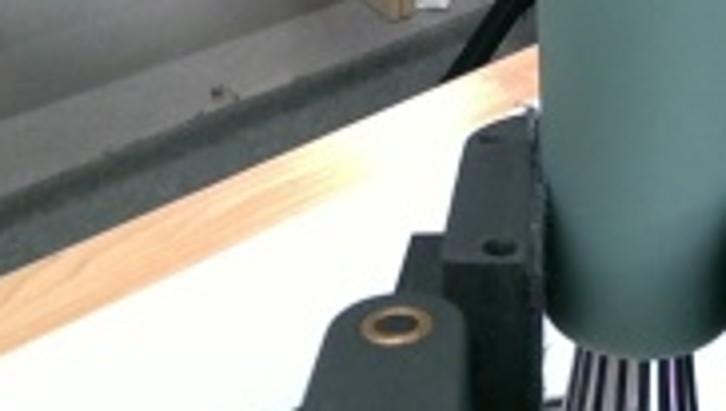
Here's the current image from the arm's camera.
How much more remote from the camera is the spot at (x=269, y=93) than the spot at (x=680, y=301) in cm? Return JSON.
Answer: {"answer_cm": 161}
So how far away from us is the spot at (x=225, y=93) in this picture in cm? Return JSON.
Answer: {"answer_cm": 170}
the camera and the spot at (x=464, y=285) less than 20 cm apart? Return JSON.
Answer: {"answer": true}
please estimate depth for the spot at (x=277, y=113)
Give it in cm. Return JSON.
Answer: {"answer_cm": 165}
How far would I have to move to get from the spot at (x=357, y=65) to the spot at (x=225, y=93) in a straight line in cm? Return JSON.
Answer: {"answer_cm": 25}
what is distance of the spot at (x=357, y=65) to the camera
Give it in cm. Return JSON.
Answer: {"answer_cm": 174}
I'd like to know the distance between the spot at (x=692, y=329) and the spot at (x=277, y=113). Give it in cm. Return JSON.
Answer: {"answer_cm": 158}
